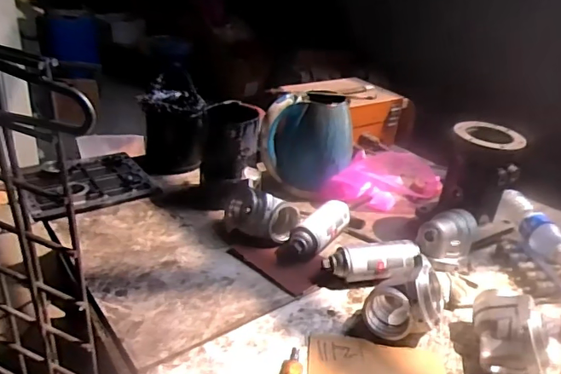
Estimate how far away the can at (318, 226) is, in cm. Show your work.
Edges: (294, 252), (347, 204)
Actual size ~ 13.1 cm
Apparent size = sqrt((347 - 294)**2 + (252 - 204)**2) = 72 px
Focal length ~ 500 px
Depth = focal length * actual size / apparent size = 500 * 13.1 / 72 = 91.0 cm
